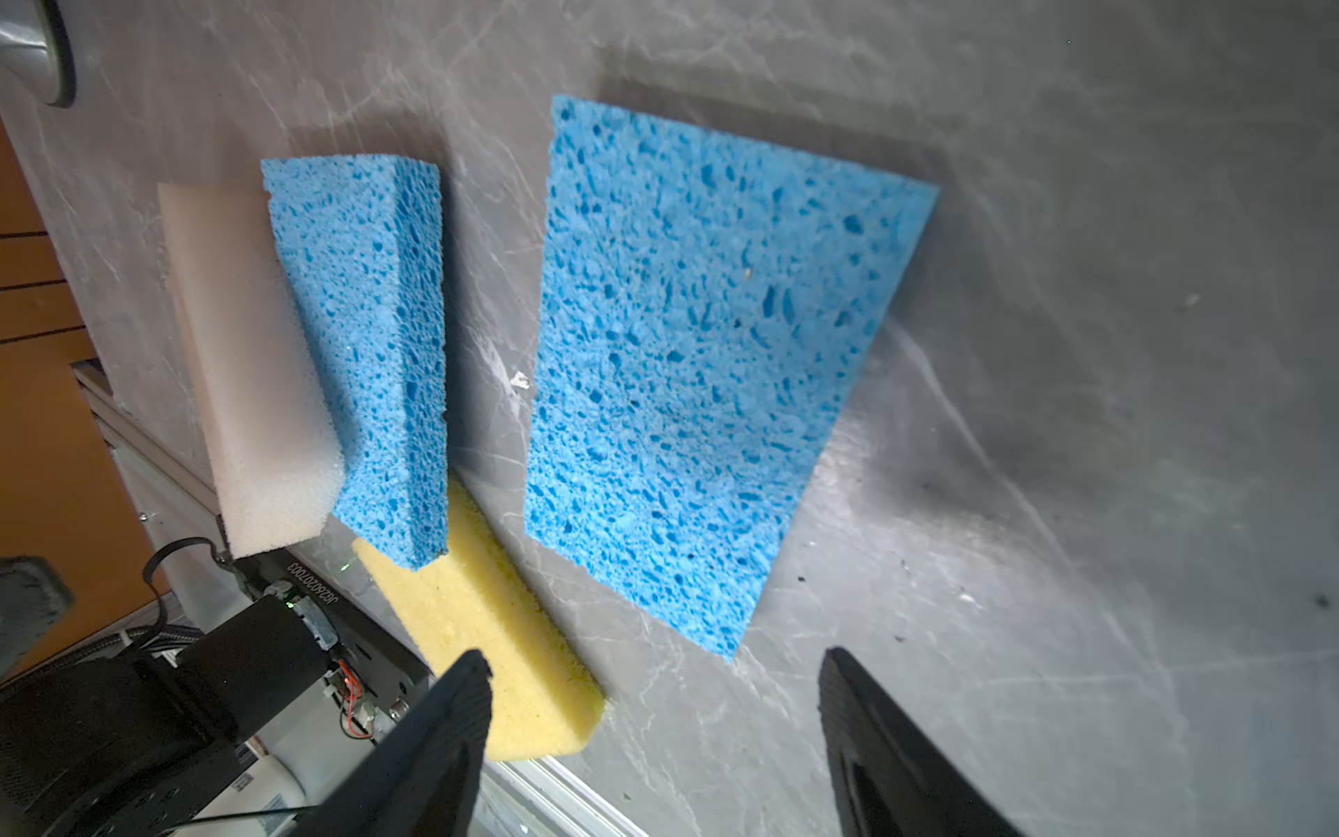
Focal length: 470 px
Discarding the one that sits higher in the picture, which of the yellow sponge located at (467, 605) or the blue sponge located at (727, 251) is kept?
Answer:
the yellow sponge
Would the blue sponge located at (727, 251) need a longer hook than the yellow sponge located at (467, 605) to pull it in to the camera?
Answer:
no
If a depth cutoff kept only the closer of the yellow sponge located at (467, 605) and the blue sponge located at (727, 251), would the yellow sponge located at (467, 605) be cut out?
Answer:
yes
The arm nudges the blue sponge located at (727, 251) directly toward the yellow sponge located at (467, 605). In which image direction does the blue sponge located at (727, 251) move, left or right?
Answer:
left
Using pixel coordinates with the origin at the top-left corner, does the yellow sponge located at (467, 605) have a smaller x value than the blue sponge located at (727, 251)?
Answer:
yes
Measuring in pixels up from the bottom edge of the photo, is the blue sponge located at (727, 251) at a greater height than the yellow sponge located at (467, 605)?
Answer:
yes
